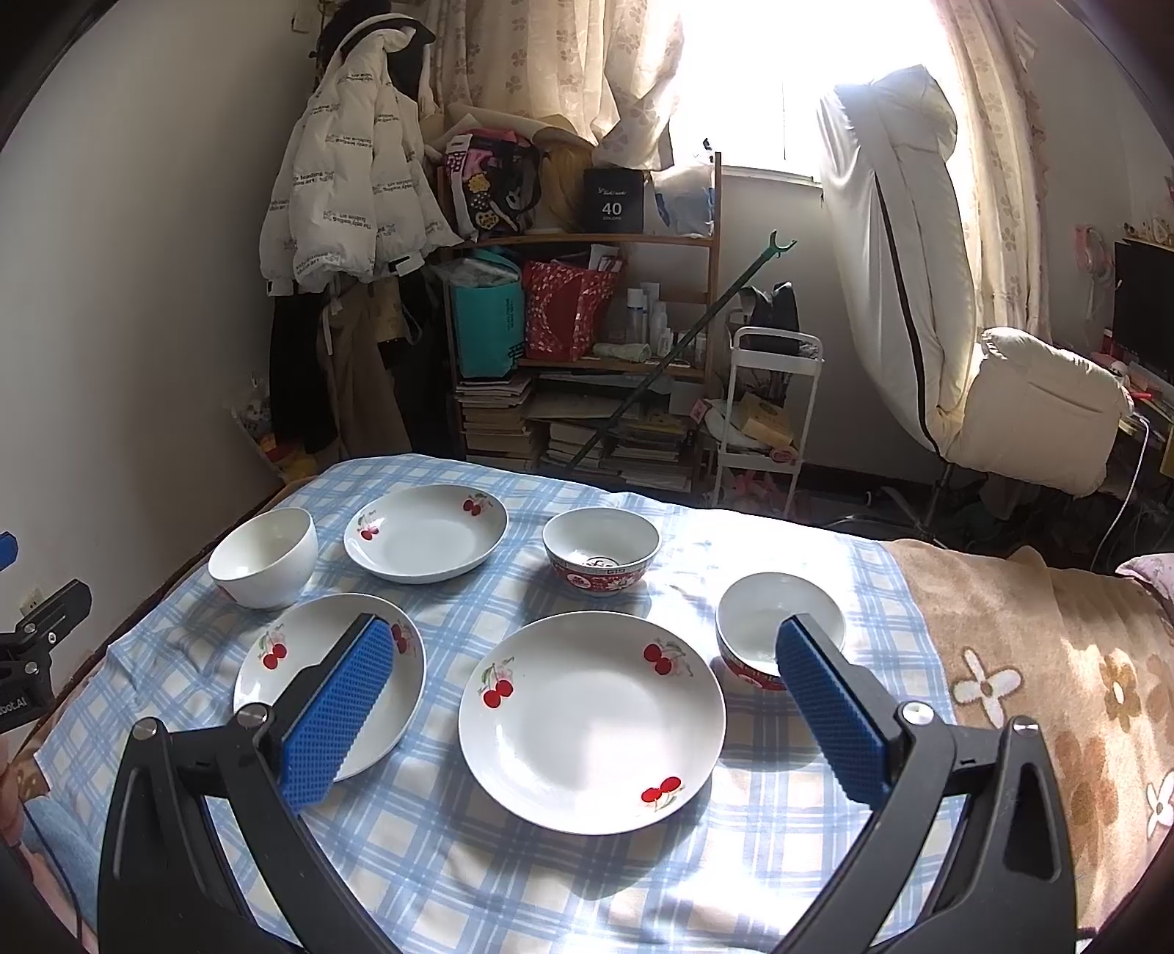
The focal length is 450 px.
(1) How wide is the larger red bowl located at (600, 547), for grasping purposes?
(A) 11.0cm
(B) 17.0cm
Solution: (A)
(2) Estimate depth: the small red bowl located at (763, 624).
(A) 11.2cm
(B) 20.1cm
(C) 36.4cm
Solution: (C)
(3) What's the as-the-crow-flies distance from the small red bowl located at (763, 624) to the larger red bowl located at (600, 547)?
(A) 5.2cm
(B) 18.7cm
(C) 9.9cm
(D) 35.4cm
Solution: (B)
(4) Guess how far the loose checked tablecloth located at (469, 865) is from the lens.
(A) 41.1cm
(B) 83.2cm
(C) 20.3cm
(D) 168.5cm
Solution: (C)
